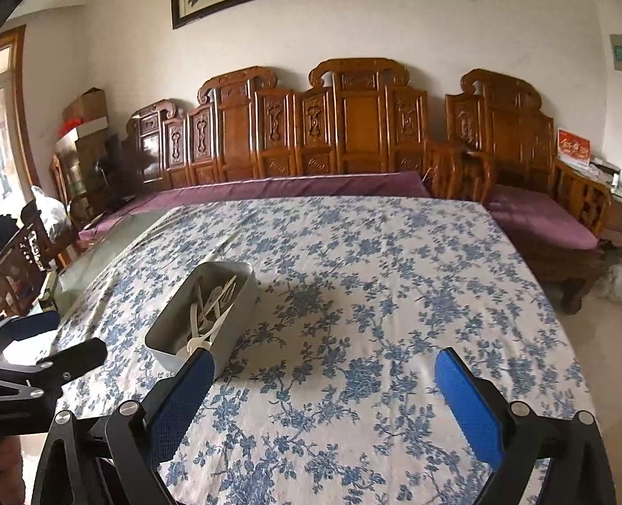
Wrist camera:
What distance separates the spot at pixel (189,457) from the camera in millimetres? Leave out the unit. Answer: 229
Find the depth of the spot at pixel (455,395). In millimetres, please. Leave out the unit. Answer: 83
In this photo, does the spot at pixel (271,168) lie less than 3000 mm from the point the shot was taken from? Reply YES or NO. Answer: YES.
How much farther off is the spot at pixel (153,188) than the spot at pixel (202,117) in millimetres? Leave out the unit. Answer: 231
